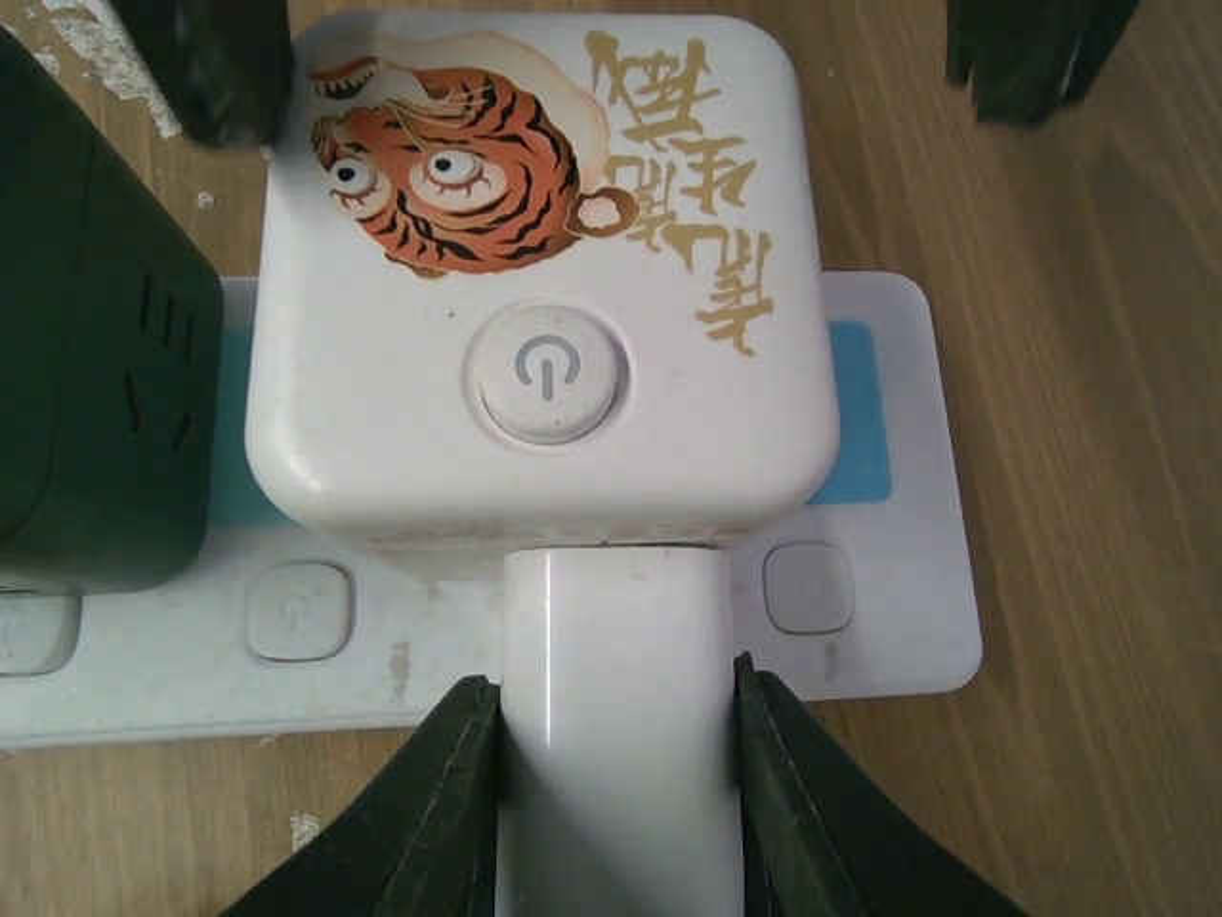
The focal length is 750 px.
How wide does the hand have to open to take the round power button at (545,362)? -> Approximately 0.012 m.
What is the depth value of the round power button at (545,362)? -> Approximately 0.067 m.
